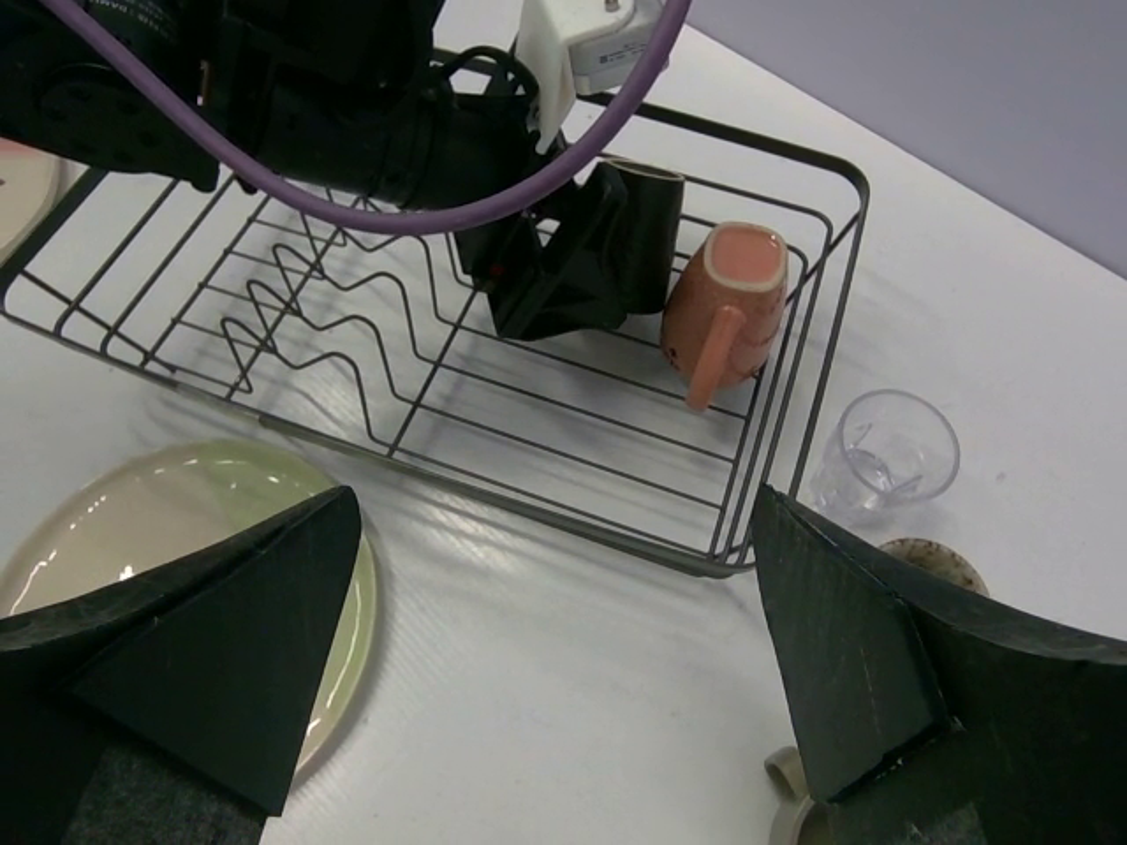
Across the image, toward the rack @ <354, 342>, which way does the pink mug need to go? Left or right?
left

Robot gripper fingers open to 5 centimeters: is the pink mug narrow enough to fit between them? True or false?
False.

